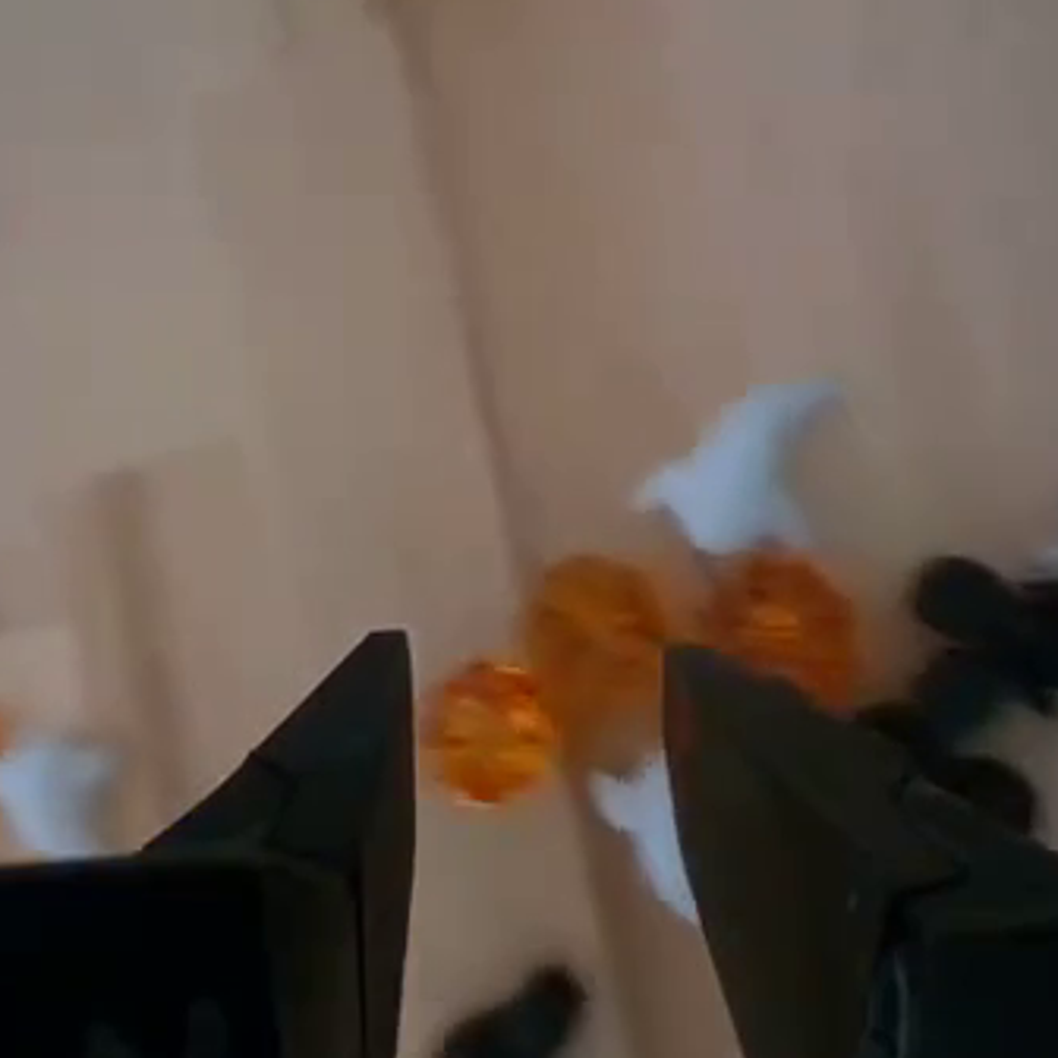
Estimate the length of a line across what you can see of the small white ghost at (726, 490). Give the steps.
Real size ≈ 2.5 cm
Edges: (715, 554), (744, 399)
Size in pixels = √((744 - 715)² + (554 - 399)²) = 158 px
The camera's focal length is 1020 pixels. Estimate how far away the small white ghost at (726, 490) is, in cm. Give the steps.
Depth = focal length · real size / size in pixels = 1020 · 2.5 / 158 = 16.1 cm
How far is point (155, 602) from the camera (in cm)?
19.5
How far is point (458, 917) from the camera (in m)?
0.174
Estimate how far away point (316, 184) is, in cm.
18.7
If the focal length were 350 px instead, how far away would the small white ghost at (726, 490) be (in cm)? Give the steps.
Depth = focal length · real size / size in pixels = 350 · 2.5 / 158 = 5.5 cm
